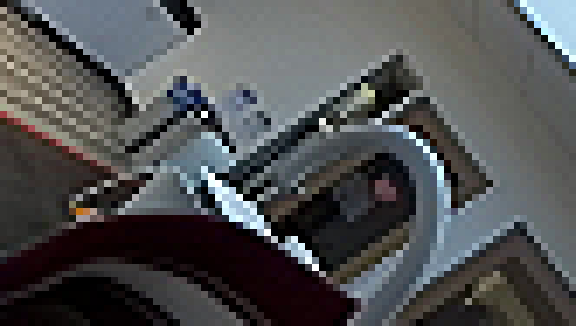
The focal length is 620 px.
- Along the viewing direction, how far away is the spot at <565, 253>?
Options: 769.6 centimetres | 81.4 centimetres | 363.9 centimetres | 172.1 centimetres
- 363.9 centimetres
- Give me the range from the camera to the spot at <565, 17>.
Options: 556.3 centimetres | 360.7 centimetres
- 360.7 centimetres
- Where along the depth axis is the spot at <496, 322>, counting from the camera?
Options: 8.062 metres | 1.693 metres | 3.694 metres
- 3.694 metres
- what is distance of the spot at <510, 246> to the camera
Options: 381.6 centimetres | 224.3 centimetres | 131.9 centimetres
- 381.6 centimetres
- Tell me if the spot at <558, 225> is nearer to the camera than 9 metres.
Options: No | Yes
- Yes
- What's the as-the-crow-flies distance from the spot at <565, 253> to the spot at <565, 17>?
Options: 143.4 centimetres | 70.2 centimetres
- 143.4 centimetres
